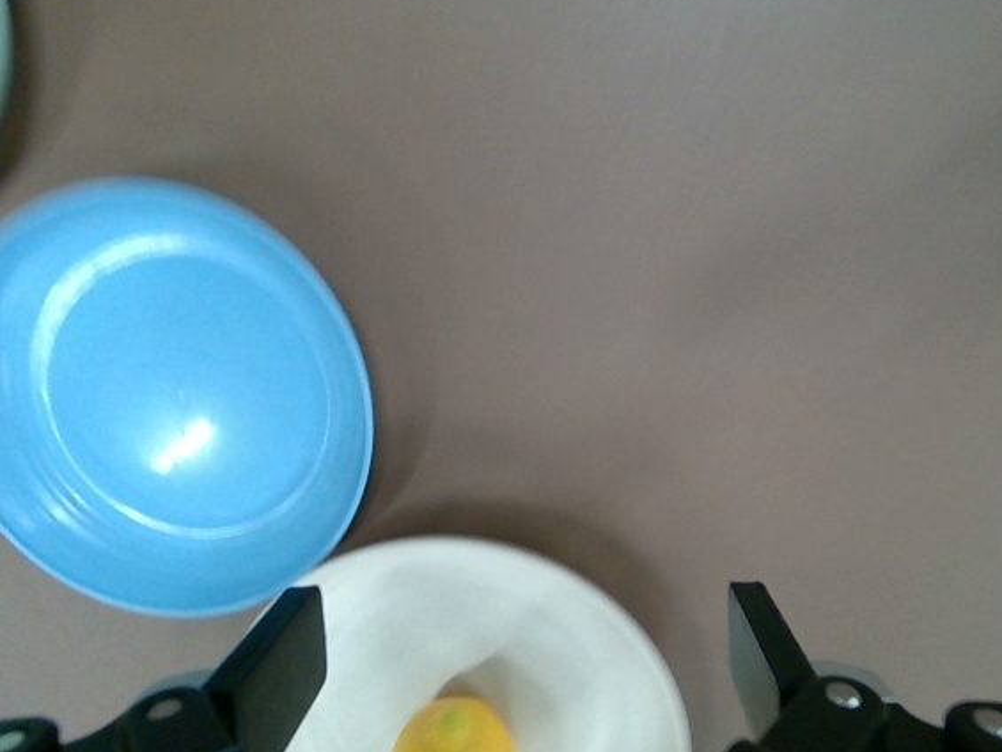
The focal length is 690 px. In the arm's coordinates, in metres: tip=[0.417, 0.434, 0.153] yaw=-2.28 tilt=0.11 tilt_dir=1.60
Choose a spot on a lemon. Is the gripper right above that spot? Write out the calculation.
Lemon: at (458, 731)
Going straight down, the gripper lands at: (572, 410)
Error right in the picture: about -0.050 m
Error up in the picture: about -0.137 m
Picture right, in the arm's axes = (cos(yaw), sin(yaw)) = (cos(-2.28), sin(-2.28)) = (-0.651, -0.759)
Picture up, in the arm's axes = (-sin(yaw), cos(yaw)) = (0.759, -0.651)
Move = error right * picture right + error up * picture up = -0.050 * (-0.651, -0.759) + (-0.137) * (0.759, -0.651) = (-0.071, 0.127) m
New position = tip + move = (0.417, 0.434) + (-0.071, 0.127) = (0.346, 0.561) m
Length of the move = sqrt((-0.071)^2 + 0.127^2) = 0.145 m
Lined up (within 0.02 m)? 0.145 >= 0.02, so no
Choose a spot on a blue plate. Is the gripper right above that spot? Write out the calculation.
Blue plate: at (187, 417)
Going straight down, the gripper lands at: (572, 410)
Error right in the picture: about -0.172 m
Error up in the picture: about 0.003 m
Picture right, in the arm's axes = (cos(yaw), sin(yaw)) = (cos(-2.28), sin(-2.28)) = (-0.651, -0.759)
Picture up, in the arm's axes = (-sin(yaw), cos(yaw)) = (0.759, -0.651)
Move = error right * picture right + error up * picture up = -0.172 * (-0.651, -0.759) + 0.003 * (0.759, -0.651) = (0.114, 0.129) m
New position = tip + move = (0.417, 0.434) + (0.114, 0.129) = (0.531, 0.563) m
Length of the move = sqrt(0.114^2 + 0.129^2) = 0.172 m
Lined up (within 0.02 m)? 0.172 >= 0.02, so no
